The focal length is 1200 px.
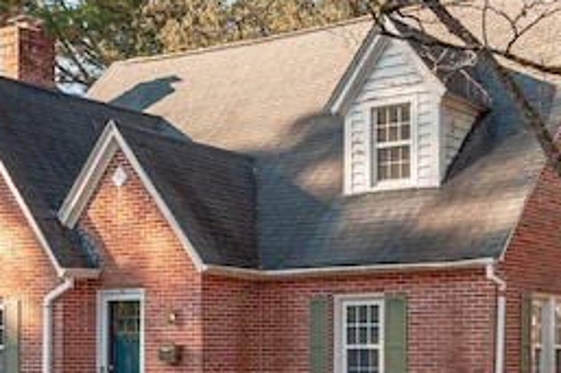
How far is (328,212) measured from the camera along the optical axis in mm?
18239

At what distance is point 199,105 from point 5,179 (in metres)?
5.39

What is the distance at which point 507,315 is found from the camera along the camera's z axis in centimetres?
1613

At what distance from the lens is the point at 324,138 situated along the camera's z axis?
65.5 ft

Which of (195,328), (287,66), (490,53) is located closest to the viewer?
(490,53)

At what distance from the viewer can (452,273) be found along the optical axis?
53.1 ft

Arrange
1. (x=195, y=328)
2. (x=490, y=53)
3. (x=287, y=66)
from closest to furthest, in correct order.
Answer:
(x=490, y=53) < (x=195, y=328) < (x=287, y=66)

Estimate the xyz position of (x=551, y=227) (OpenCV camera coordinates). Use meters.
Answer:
(3.95, 0.60, 17.41)

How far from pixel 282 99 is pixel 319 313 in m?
5.47

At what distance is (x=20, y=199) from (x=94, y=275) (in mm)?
1648

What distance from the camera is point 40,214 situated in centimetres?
1791

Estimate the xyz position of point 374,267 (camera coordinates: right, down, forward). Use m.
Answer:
(1.30, 1.11, 16.51)

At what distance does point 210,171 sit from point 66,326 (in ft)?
10.9

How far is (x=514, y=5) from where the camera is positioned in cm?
1999

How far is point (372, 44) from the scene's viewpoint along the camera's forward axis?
17954 mm

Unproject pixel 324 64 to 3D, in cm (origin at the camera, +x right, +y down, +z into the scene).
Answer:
(80, -223, 2184)

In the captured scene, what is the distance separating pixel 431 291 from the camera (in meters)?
16.4

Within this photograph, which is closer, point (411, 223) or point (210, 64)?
point (411, 223)

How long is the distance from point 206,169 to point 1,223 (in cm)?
326

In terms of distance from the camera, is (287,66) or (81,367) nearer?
(81,367)

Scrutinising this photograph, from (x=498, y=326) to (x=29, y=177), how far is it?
295 inches

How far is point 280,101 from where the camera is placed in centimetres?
2155

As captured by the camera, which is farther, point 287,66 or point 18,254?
point 287,66
